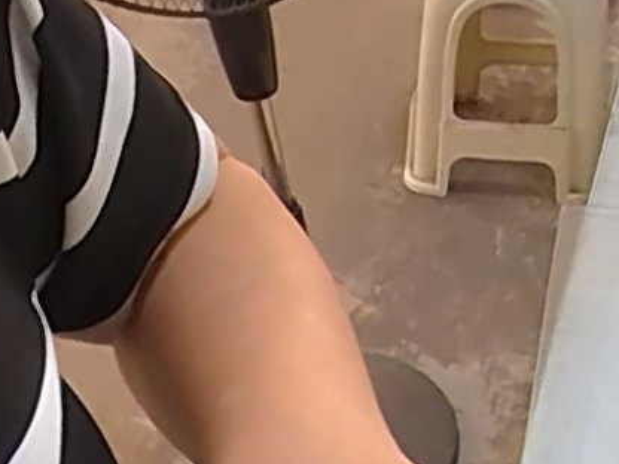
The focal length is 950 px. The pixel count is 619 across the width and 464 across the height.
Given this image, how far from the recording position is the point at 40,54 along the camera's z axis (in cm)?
26.8

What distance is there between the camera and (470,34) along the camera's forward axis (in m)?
2.038

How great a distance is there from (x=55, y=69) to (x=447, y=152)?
5.087 feet

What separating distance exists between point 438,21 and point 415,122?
0.196m

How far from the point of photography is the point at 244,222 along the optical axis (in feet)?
1.084

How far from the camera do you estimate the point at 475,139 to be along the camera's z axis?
175.7 cm

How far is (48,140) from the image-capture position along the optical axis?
0.893 ft

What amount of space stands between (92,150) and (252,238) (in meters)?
0.065

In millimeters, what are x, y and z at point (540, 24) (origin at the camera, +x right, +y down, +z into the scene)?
(484, -429, 1989)

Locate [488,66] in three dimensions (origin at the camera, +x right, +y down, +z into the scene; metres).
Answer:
(0.394, -0.359, 2.085)

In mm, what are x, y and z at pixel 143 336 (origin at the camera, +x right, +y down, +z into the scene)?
(-52, 34, 308)

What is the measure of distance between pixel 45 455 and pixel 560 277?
0.715ft

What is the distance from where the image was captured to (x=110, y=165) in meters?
0.286

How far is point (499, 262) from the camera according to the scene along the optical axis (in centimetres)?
163.3

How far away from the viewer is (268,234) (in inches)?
12.91

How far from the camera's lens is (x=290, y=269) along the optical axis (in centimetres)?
30.9

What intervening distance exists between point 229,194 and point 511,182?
58.13 inches
